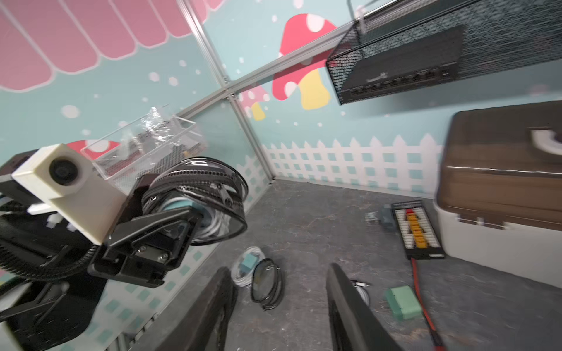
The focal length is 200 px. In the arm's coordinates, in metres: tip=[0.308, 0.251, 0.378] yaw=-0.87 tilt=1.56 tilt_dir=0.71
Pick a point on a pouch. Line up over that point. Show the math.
Pouch: pixel (210, 194)
Going straight down, the gripper lands: below the picture
Offset right in the picture ≈ -0.047 m
Offset up in the picture ≈ 0.066 m
Picture right, in the arm's axes = (cos(yaw), sin(yaw)) = (cos(-0.87), sin(-0.87)) = (0.645, -0.764)
Picture up, in the arm's axes = (-sin(yaw), cos(yaw)) = (0.764, 0.645)
Move = offset right × picture right + offset up × picture up = -0.047 × (0.645, -0.764) + 0.066 × (0.764, 0.645) = (0.020, 0.078) m
Target = tip + move = (0.308, 0.251) + (0.020, 0.078) = (0.328, 0.329) m
Distance to move = √(0.020² + 0.078²) = 0.081 m
Already lined up (within 0.02 m)? 0.081 ≥ 0.02, so no
